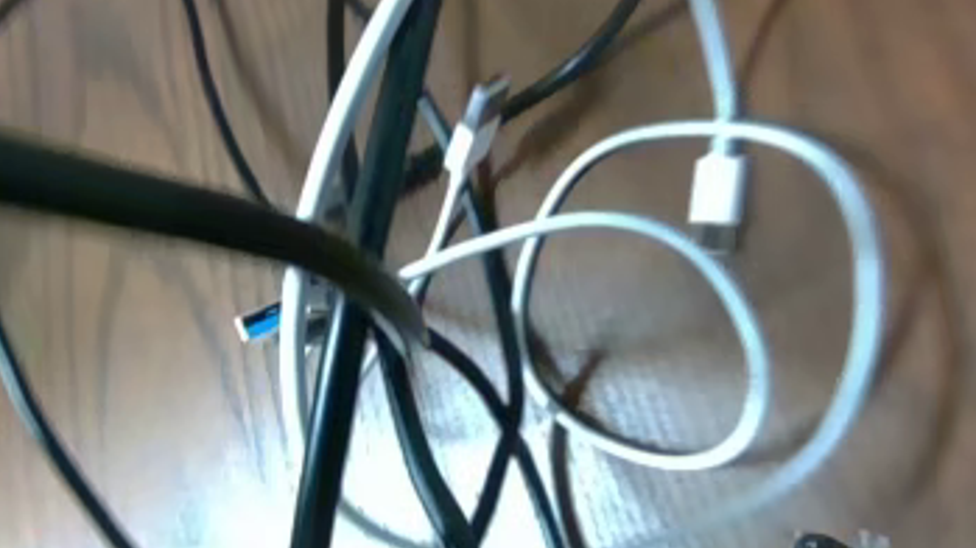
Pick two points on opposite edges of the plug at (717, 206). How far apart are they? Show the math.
True size ≈ 2.4 cm
Opposite edges: (714, 253), (722, 152)
Size in pixels = √((722 - 714)² + (253 - 152)²) = 101 px
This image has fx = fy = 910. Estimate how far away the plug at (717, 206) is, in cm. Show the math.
Distance from the camera = focal length × true size / size in pixels = 910 × 2.4 / 101 = 21.6 cm
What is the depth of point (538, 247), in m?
0.25
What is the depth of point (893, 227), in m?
0.20
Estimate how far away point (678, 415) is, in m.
0.22
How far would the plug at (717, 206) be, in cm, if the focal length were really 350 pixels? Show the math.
Distance from the camera = focal length × true size / size in pixels = 350 × 2.4 / 101 = 8.3 cm
